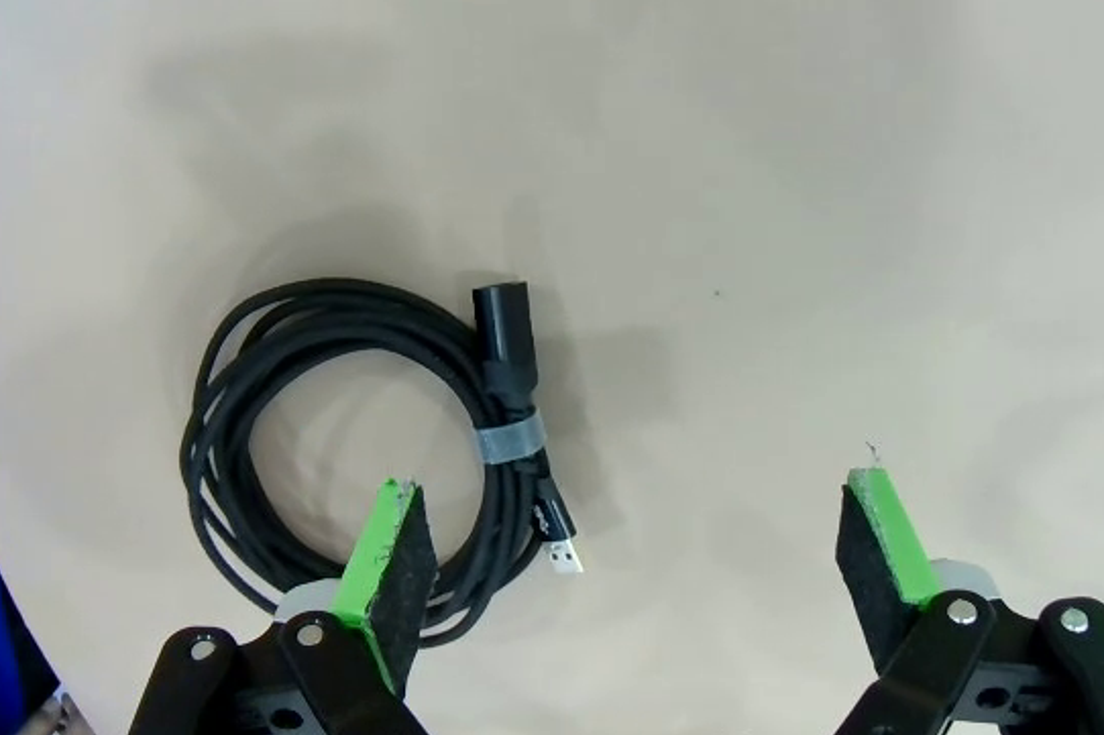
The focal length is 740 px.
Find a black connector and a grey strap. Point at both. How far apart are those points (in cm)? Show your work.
Black connector: pixel (504, 326), depth ≈ 20.3 cm
Grey strap: pixel (512, 440), depth ≈ 20.6 cm
Difference in the image plane ≈ 3.3 cm
Depth difference = 20.6 − 20.3 = 0.3 cm
Straight-line distance = √(difference in the image plane² + depth difference²) = √(3.3² + 0.3²) = 3.3 cm
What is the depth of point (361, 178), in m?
0.21
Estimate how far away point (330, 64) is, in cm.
20.4
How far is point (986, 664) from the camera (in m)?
0.09
